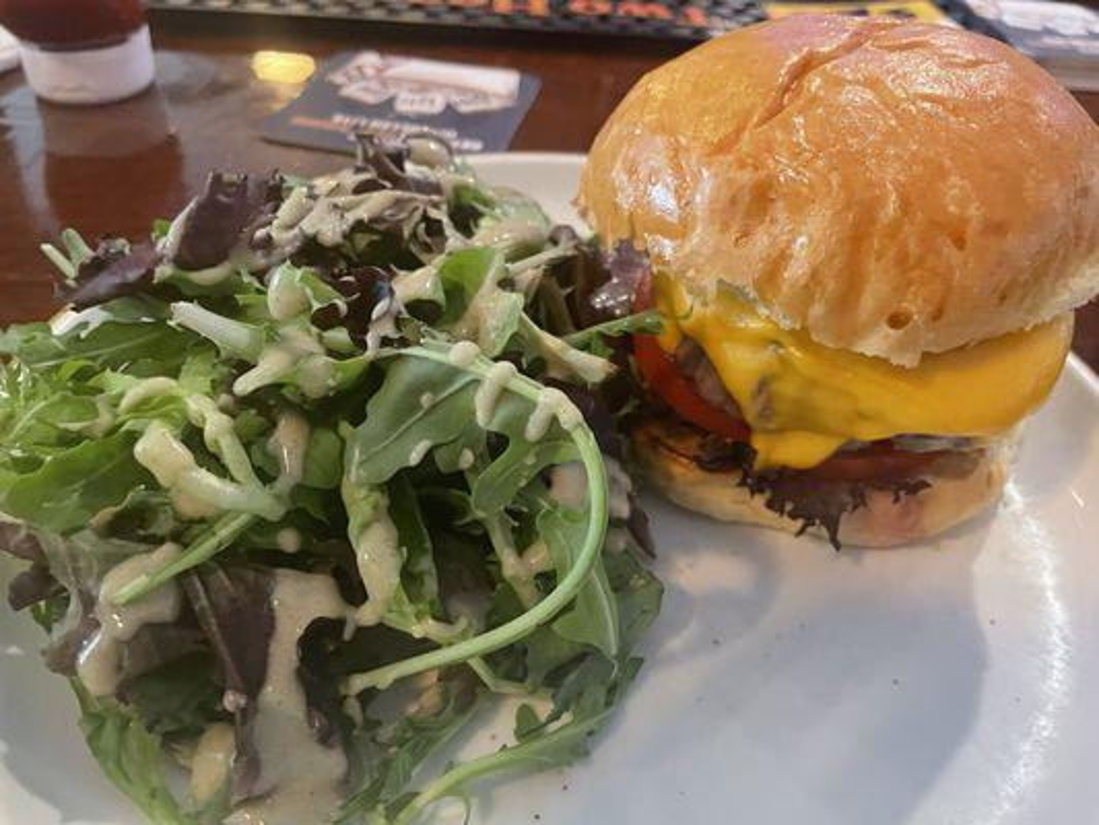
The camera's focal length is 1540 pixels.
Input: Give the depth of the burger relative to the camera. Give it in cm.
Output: 29.8cm
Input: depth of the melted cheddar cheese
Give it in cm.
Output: 30.5cm
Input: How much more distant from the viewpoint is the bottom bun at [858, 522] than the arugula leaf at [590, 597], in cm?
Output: 5.0cm
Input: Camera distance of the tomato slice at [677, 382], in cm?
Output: 32.7cm
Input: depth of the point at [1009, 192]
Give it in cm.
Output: 29.5cm
